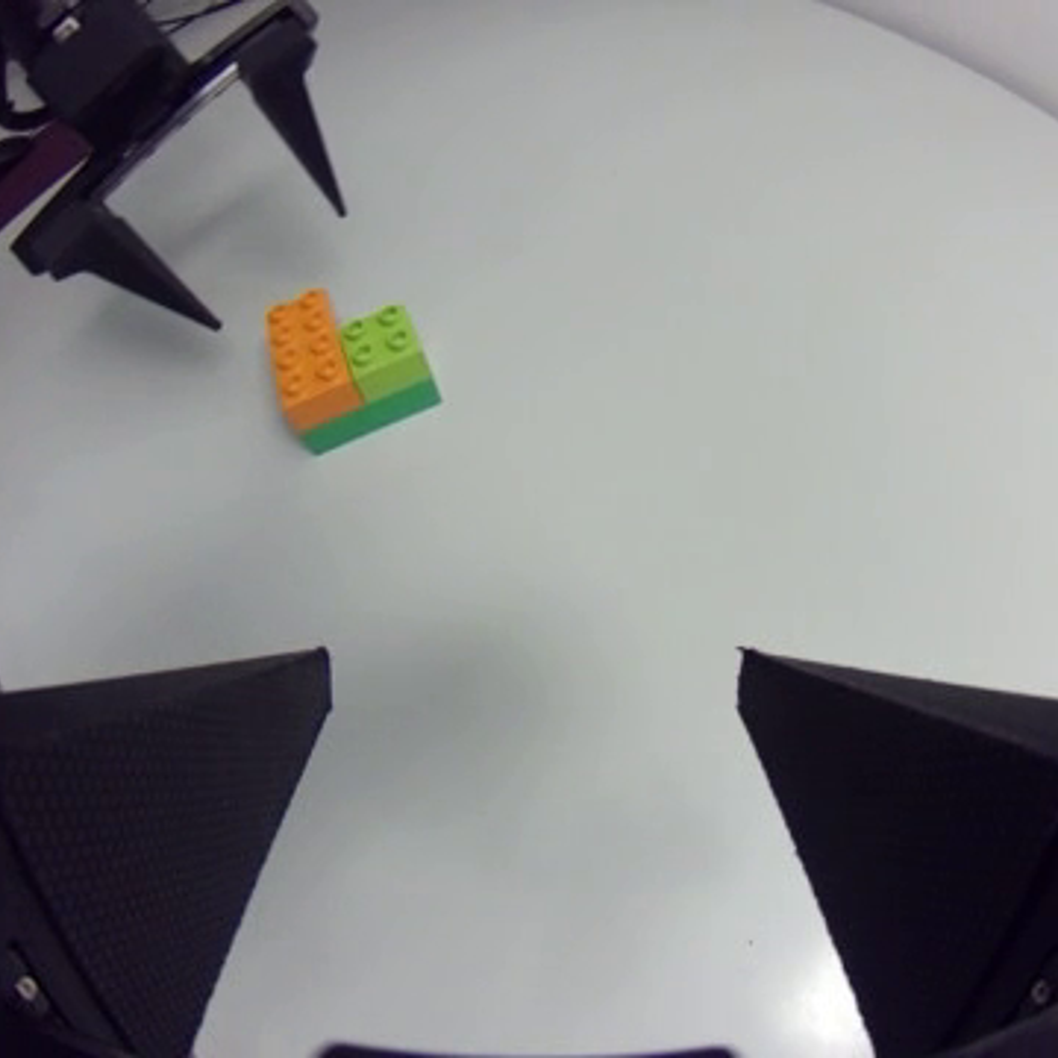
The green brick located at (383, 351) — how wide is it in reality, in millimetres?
Close to 29 millimeters.

